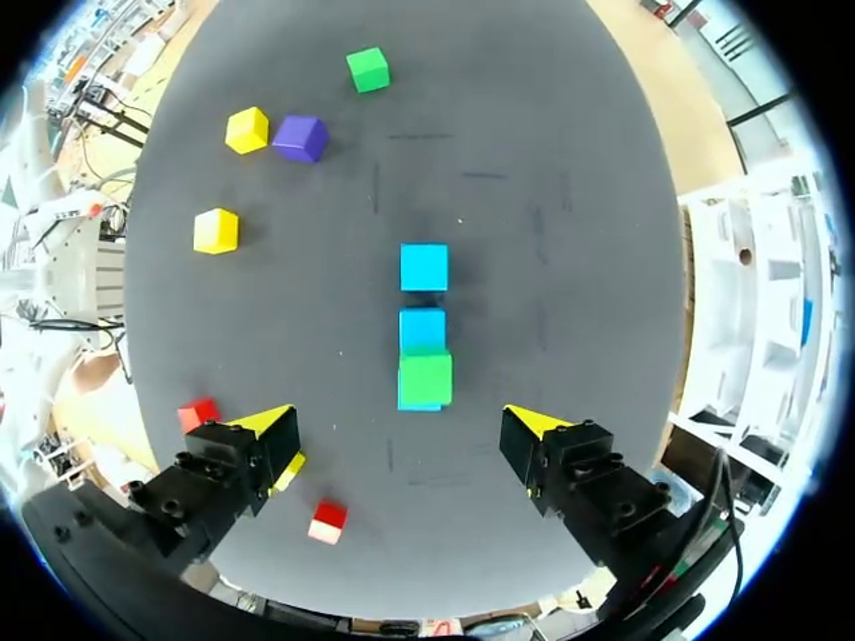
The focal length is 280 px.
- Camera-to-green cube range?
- I'd say 15.5cm.
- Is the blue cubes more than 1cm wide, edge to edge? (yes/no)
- yes
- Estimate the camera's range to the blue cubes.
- Roughly 18.1cm.
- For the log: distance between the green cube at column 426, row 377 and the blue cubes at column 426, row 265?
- About 7.2cm, straight-line.
